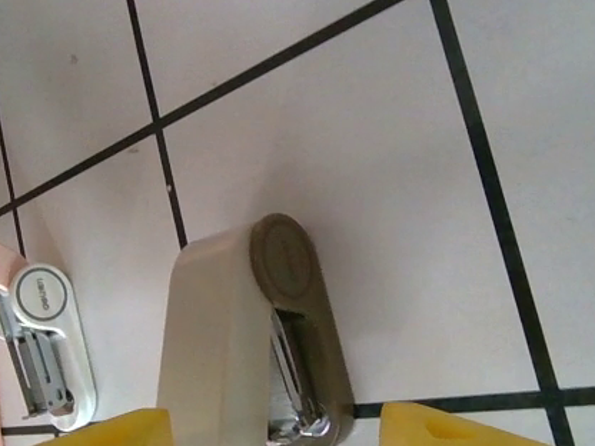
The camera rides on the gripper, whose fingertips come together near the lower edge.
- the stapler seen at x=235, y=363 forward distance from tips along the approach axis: 3.2cm
